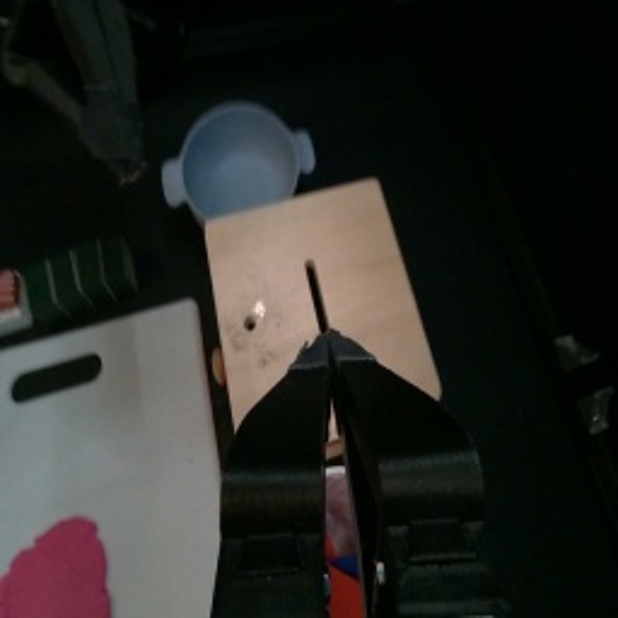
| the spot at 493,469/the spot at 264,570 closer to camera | spot at 264,570 |
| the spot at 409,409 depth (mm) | 87 |
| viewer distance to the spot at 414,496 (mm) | 71 |
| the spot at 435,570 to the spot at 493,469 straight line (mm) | 373 |
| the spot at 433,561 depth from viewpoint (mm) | 68 |
